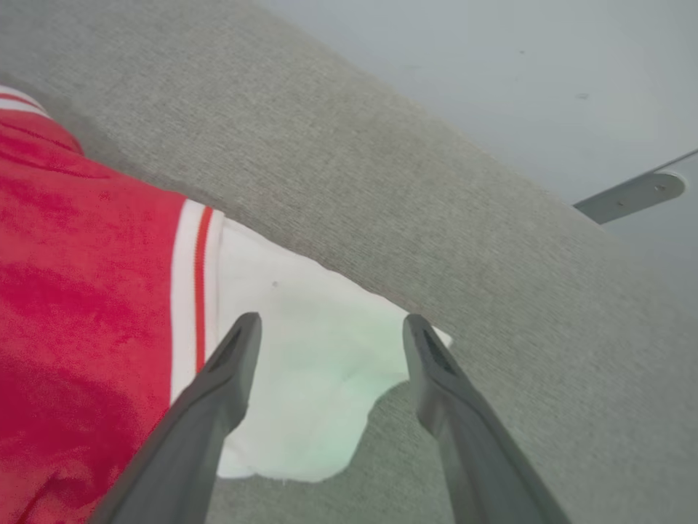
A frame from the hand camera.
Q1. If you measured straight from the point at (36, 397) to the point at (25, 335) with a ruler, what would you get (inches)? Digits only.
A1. 1.1

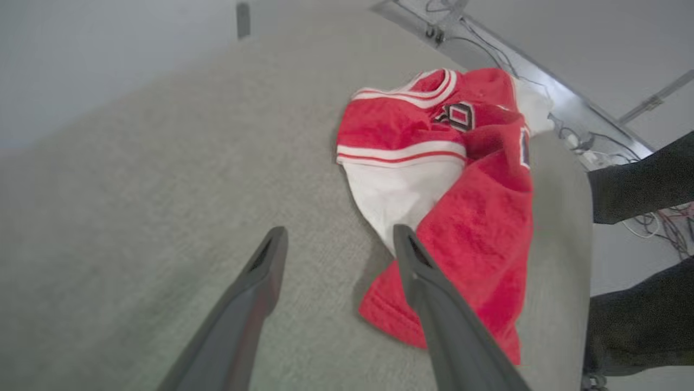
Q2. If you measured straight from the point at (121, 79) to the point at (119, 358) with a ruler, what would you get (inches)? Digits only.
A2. 12.2

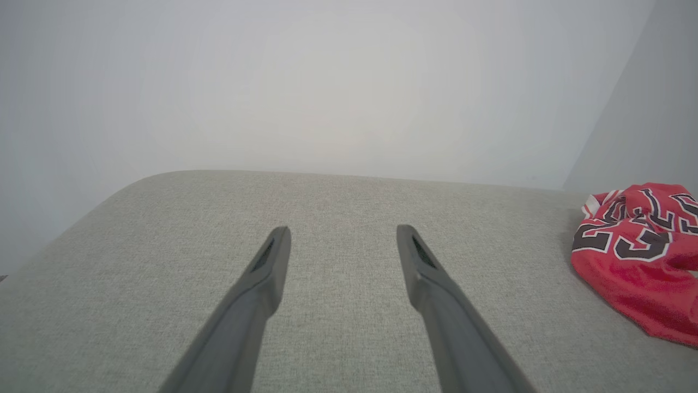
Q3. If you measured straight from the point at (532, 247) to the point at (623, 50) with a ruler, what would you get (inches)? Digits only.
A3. 23.9

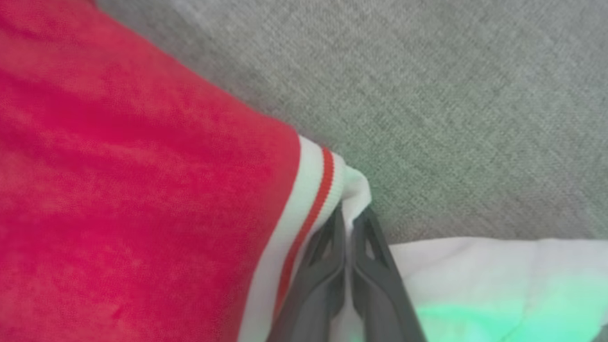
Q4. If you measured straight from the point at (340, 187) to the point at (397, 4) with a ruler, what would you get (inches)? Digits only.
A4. 2.5

